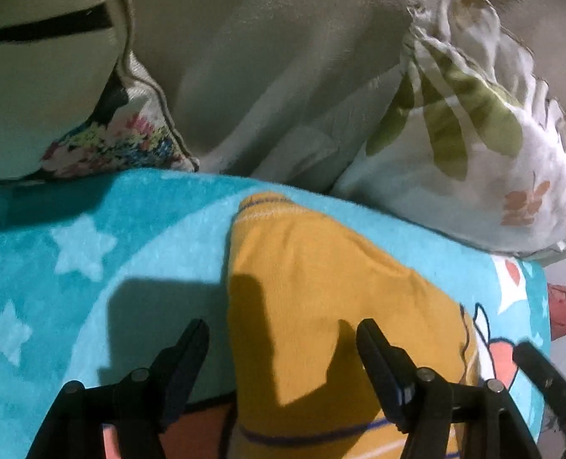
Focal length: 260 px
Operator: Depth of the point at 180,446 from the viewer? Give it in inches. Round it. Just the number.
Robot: 5
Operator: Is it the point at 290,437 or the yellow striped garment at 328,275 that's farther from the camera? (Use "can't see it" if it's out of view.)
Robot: yellow striped garment at 328,275
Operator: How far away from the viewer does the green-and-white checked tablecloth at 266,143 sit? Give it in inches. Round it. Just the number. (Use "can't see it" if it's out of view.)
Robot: can't see it
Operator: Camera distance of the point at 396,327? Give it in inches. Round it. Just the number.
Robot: 5
